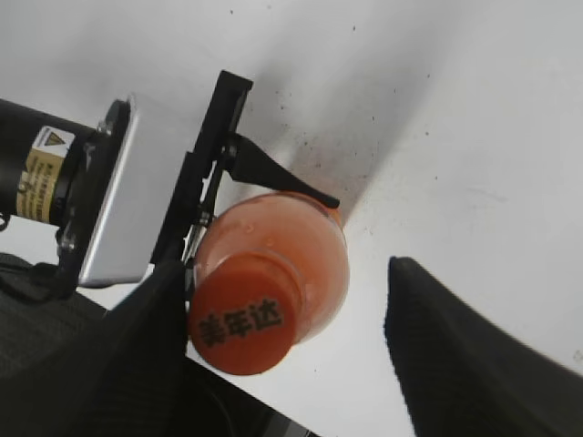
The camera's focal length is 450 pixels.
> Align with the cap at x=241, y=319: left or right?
left
